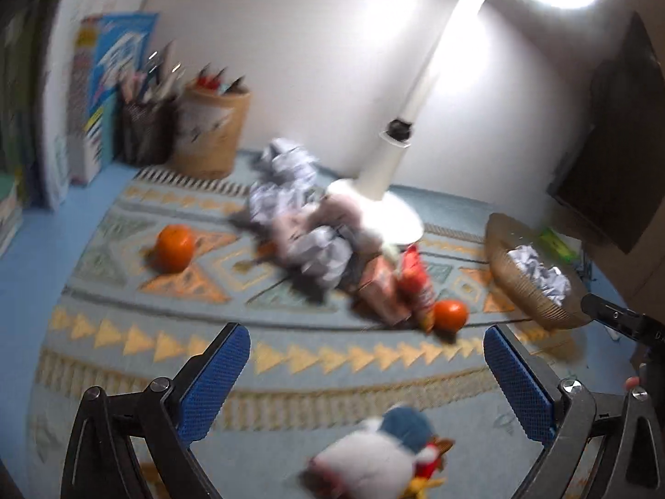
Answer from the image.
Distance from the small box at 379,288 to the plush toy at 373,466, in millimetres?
158 millimetres

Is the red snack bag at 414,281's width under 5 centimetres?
Yes

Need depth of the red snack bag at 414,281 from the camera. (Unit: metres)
0.258 metres

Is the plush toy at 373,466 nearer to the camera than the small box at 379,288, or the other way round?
The plush toy

